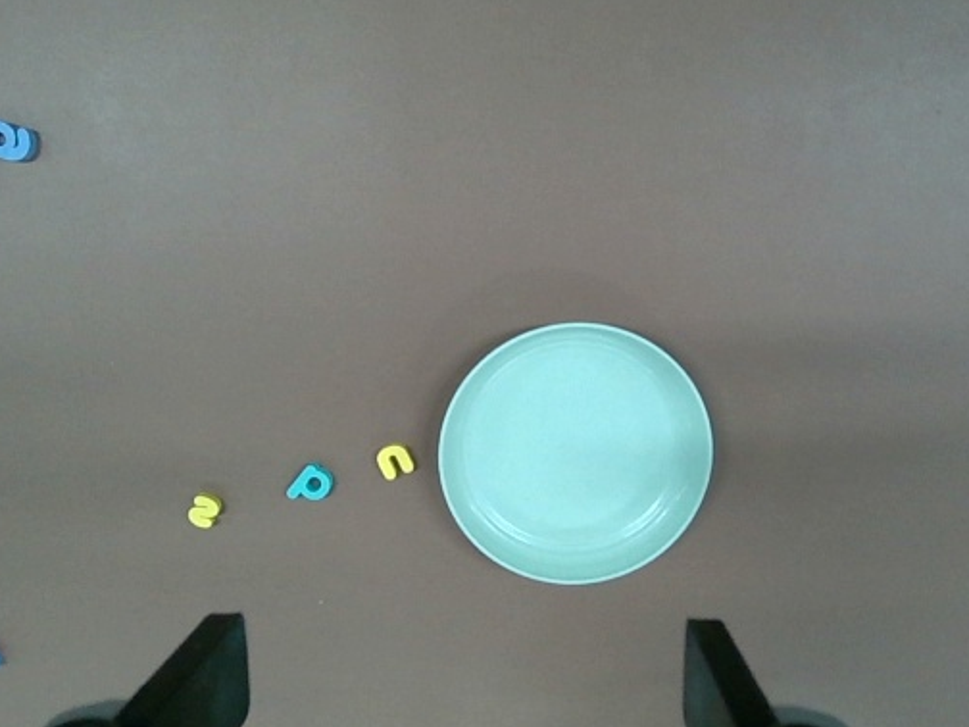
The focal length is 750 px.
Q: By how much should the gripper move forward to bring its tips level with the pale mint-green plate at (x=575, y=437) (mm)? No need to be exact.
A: 389 mm
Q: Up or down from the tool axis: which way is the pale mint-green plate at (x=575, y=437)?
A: down
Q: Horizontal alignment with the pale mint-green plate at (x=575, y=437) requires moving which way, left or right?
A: right
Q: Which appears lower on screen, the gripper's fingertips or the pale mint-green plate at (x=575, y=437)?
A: the gripper's fingertips
